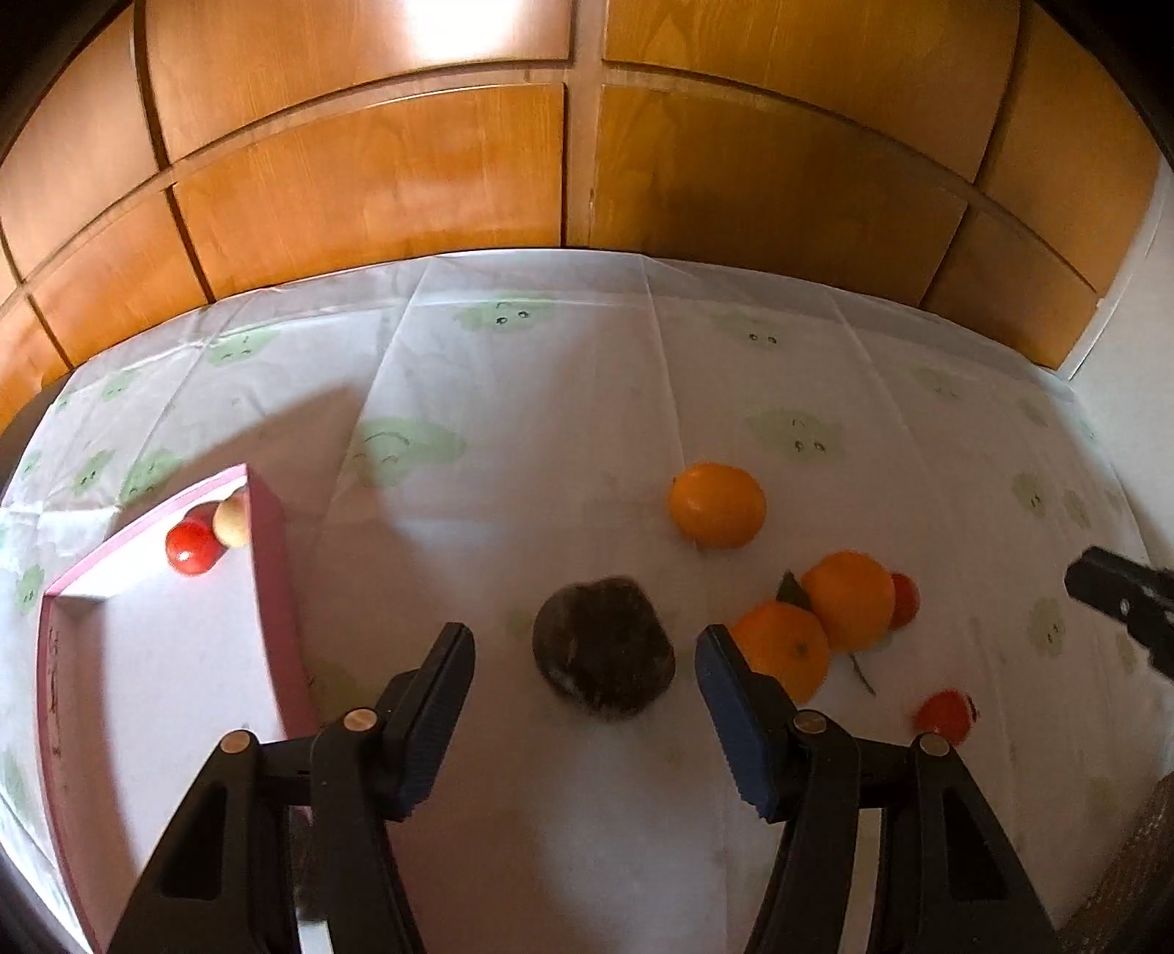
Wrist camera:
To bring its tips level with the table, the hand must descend 1.1 in.
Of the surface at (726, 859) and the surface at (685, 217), the surface at (726, 859) is lower.
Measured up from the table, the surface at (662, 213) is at 1.3 in.
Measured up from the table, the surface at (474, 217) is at 0.9 in.
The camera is 6.2 in above the table.
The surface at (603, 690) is 1.0 in above the table.
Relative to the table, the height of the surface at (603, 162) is 2.9 in.
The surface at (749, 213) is 1.9 in above the table.
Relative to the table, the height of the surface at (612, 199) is 1.6 in.
